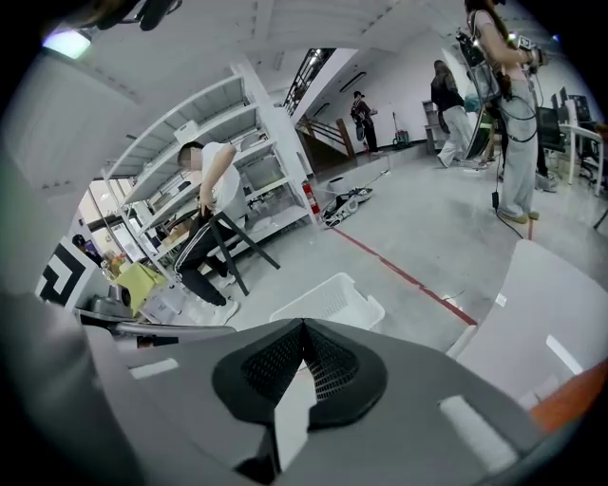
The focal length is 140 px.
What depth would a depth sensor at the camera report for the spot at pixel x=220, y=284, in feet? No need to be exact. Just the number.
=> 4
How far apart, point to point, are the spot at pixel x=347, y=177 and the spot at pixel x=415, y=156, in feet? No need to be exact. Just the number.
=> 6
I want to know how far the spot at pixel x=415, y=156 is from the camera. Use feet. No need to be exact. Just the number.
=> 8
